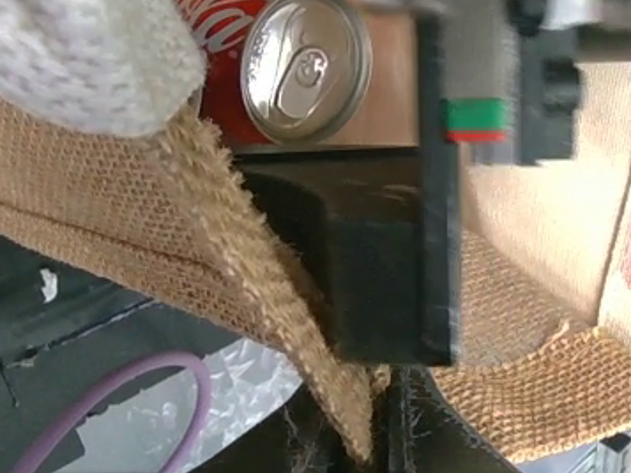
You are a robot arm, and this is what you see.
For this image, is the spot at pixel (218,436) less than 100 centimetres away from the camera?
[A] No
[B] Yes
[B] Yes
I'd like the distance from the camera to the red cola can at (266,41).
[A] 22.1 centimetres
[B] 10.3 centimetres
[A] 22.1 centimetres
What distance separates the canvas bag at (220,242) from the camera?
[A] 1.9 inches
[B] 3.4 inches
[B] 3.4 inches
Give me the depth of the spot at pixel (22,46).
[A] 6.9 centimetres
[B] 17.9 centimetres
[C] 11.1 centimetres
[A] 6.9 centimetres
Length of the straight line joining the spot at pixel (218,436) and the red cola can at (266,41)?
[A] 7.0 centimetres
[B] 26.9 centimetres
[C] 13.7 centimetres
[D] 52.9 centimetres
[B] 26.9 centimetres
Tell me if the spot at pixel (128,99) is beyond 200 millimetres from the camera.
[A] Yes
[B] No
[B] No
